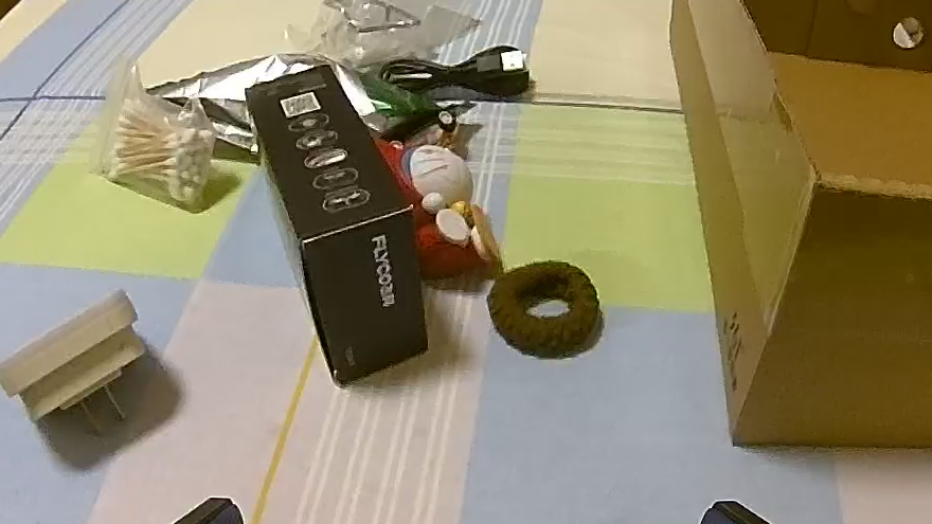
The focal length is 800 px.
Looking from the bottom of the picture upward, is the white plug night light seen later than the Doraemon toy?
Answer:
no
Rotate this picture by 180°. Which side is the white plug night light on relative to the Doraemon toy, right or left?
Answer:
right
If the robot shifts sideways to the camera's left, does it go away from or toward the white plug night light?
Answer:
toward
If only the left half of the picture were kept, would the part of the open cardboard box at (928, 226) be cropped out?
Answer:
yes
